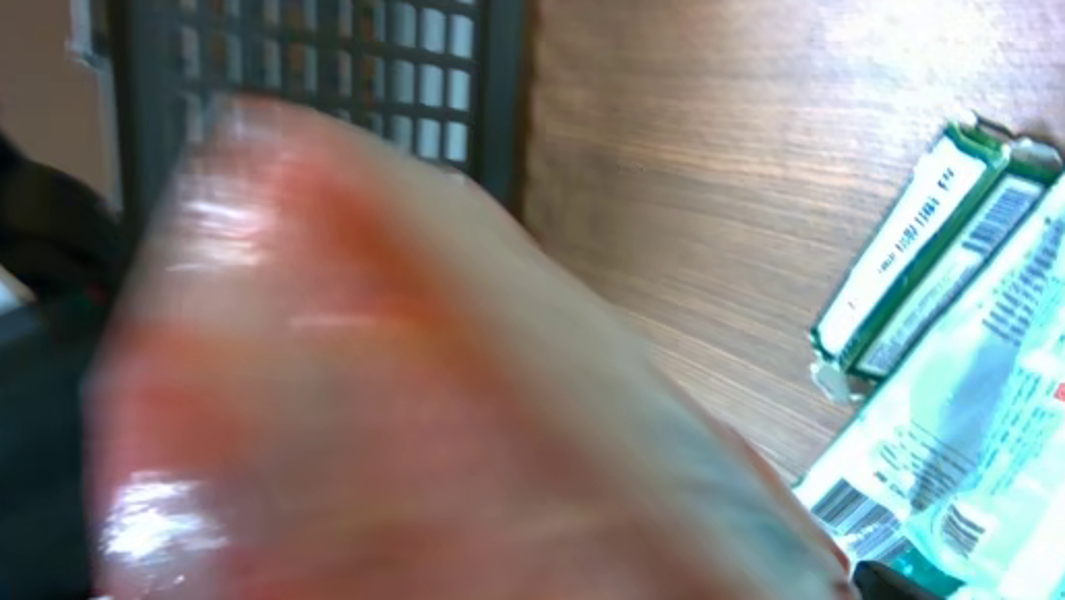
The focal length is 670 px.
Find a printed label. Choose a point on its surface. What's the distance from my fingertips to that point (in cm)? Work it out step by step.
Where the fingertips would meet: pixel (537, 592), depth ≈ 9.5 cm
Printed label: pixel (948, 172), depth ≈ 21.8 cm
Ahead = object depth − fingertip depth = 21.8 − 9.5 = 12.3 cm
Right of the fingertips ≈ 13.4 cm
Down from the fingertips ≈ -9.2 cm
Distance = √(ahead² + right² + down²) = √(12.3² + 13.4² + (-9.2)²) = 20.4 cm
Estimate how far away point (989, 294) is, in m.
0.214
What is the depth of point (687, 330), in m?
0.372
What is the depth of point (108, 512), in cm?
9.3
